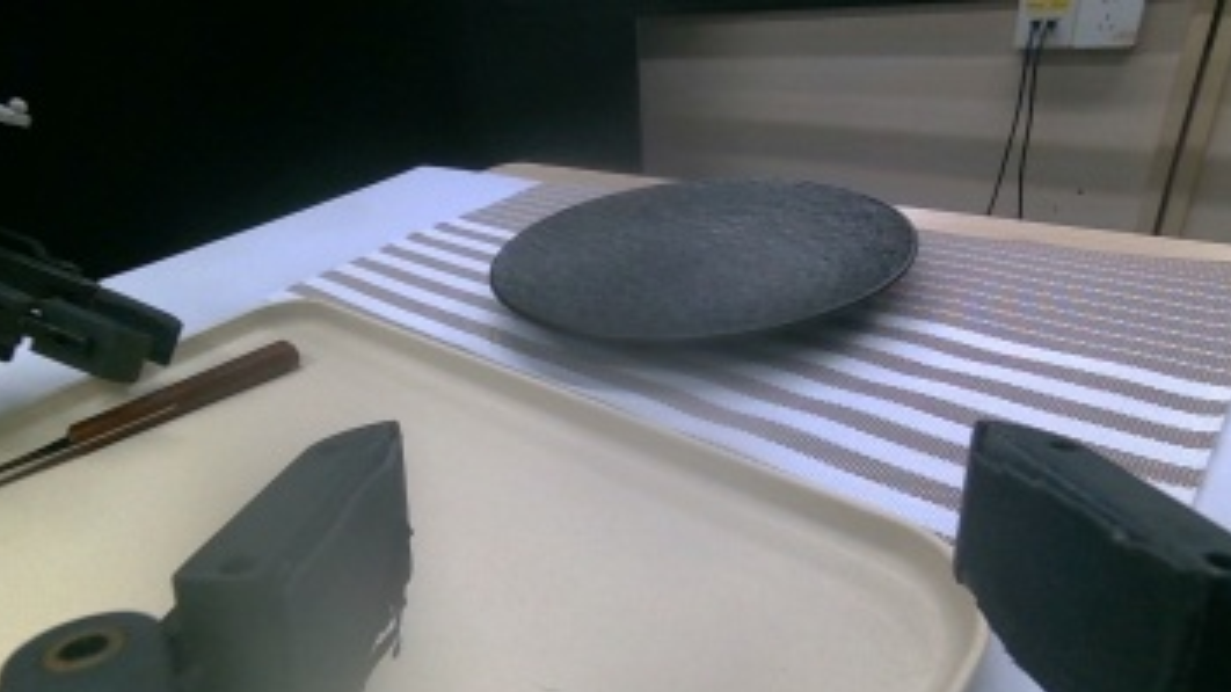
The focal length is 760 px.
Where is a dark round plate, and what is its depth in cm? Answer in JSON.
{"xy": [679, 262], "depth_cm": 39.8}
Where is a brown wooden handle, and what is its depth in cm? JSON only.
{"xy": [259, 366], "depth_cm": 34.8}
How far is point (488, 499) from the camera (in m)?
0.255
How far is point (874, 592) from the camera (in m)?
0.200
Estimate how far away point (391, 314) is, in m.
0.405
